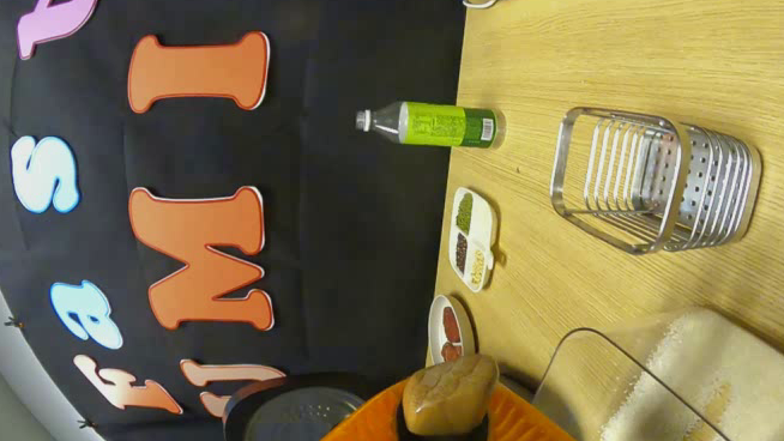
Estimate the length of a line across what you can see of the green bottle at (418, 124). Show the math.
Actual size ~ 20.5 cm
Endpoints: (356, 118), (499, 132)
Size in the image = sqrt((499 - 356)**2 + (132 - 118)**2) = 144 px
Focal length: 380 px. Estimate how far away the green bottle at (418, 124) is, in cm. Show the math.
Distance from the camera = focal length * actual size / size in the image = 380 * 20.5 / 144 = 54.1 cm
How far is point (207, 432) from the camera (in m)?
0.873
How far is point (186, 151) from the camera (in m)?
0.646
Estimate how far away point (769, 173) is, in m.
0.174
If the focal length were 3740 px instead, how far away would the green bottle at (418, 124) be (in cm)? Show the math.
Distance from the camera = focal length * actual size / size in the image = 3740 * 20.5 / 144 = 532.4 cm
